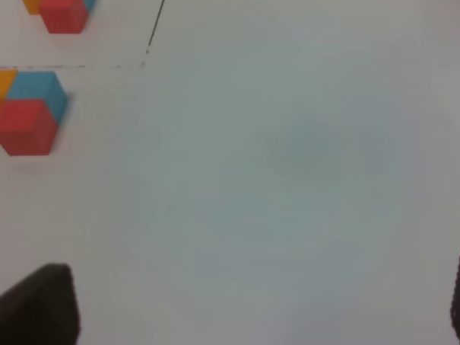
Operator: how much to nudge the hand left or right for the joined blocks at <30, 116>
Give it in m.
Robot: Left by 0.203 metres.
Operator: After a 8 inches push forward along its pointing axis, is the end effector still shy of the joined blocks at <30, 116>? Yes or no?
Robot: Yes.
